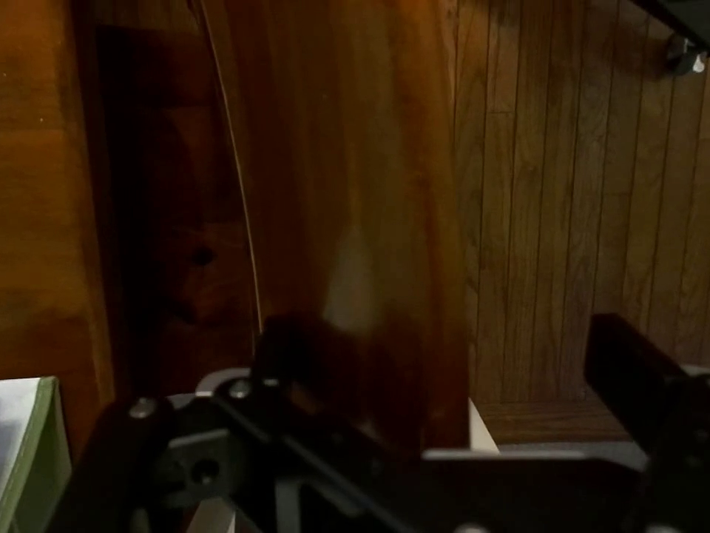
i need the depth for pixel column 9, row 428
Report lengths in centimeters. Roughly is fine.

24 cm from the camera.

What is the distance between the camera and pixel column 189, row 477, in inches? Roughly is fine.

Maybe 4 in.

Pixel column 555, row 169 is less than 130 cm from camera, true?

Yep.

